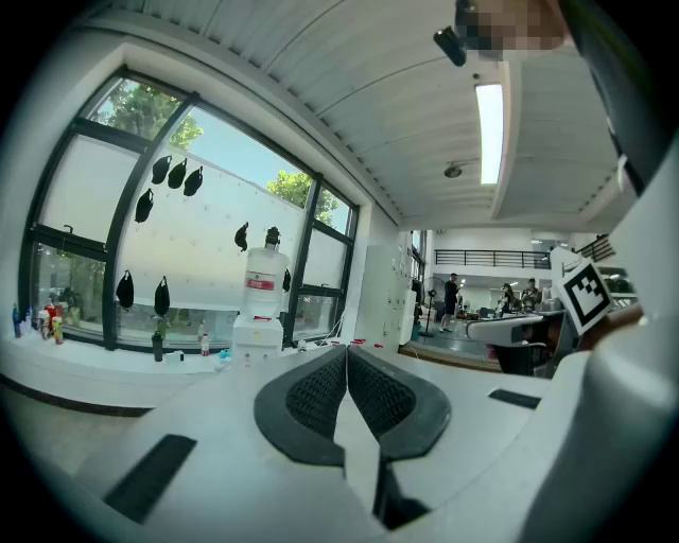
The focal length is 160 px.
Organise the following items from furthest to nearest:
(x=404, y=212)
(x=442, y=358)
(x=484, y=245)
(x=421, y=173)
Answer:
(x=484, y=245) → (x=404, y=212) → (x=442, y=358) → (x=421, y=173)

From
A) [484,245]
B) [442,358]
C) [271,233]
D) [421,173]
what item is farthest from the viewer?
[484,245]

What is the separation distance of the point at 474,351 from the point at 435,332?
1407mm

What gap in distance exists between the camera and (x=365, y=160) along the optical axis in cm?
195.1

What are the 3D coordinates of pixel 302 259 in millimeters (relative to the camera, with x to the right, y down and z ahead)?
(-456, -125, 1815)

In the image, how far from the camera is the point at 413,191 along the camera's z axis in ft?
7.835

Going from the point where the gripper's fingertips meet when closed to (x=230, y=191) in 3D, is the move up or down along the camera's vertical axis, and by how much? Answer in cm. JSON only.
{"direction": "up", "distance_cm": 77.6}

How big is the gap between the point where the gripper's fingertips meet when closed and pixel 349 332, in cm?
233.3

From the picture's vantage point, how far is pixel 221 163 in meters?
1.099

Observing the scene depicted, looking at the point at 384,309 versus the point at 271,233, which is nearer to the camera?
the point at 271,233

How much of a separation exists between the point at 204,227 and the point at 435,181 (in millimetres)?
2874

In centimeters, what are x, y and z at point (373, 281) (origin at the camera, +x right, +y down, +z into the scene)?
(44.3, 16.2, 222.0)

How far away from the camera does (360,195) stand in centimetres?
234.8

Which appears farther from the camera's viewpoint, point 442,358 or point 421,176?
point 442,358

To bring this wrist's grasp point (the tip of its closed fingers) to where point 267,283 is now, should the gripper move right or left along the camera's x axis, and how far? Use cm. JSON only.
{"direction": "left", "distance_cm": 45.7}

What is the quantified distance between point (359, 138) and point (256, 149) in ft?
3.865

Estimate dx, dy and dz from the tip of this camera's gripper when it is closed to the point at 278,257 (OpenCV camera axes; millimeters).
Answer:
(-412, -135, 862)

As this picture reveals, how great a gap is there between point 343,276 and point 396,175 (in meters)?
1.735

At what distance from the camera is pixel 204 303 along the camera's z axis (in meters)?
1.104

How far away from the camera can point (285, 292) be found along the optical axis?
67.38 inches

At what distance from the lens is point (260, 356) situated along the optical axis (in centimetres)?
86.6

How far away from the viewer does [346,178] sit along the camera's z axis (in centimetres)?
198.6

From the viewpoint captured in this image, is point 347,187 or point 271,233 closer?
point 271,233

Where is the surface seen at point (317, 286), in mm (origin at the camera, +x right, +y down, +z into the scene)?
(-319, 218, 2050)

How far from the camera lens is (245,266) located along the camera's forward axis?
138.4cm

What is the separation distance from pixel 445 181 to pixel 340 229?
5.778ft

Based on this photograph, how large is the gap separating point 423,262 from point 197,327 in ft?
22.294
